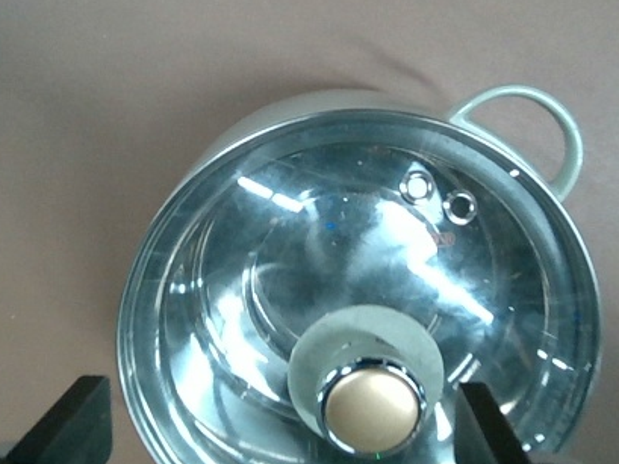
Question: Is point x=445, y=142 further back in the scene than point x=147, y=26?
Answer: no

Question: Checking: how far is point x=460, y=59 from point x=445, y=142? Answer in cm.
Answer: 14.3

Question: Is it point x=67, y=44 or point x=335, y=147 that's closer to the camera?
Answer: point x=335, y=147

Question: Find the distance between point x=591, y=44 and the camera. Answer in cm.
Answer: 38.3

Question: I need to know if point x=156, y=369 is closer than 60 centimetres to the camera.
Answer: yes

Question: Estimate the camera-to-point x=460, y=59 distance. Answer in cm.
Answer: 38.6

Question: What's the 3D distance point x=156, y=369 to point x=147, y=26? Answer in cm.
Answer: 22.1

